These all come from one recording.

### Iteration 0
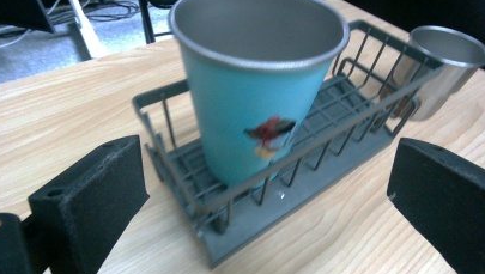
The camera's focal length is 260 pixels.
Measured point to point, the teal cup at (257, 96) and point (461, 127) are 32.7 centimeters apart.
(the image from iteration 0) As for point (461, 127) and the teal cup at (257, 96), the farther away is point (461, 127).

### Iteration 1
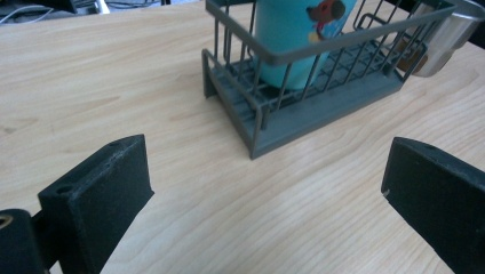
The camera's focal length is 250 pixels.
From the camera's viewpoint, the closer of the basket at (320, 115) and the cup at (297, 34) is the cup.
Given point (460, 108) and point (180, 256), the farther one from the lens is point (460, 108).
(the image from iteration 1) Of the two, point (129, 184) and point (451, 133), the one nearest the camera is point (129, 184).
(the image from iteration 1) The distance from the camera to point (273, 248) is 17.5 centimeters.
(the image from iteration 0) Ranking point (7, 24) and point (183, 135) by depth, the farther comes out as point (7, 24).
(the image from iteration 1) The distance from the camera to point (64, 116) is 23.2 centimeters.
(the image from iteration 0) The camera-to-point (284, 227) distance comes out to 22.1 centimeters.
